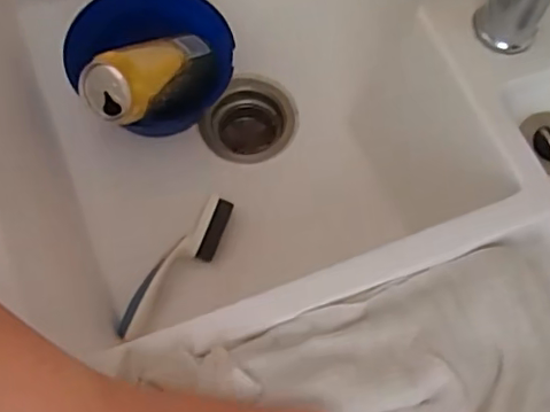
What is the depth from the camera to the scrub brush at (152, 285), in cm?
64.8
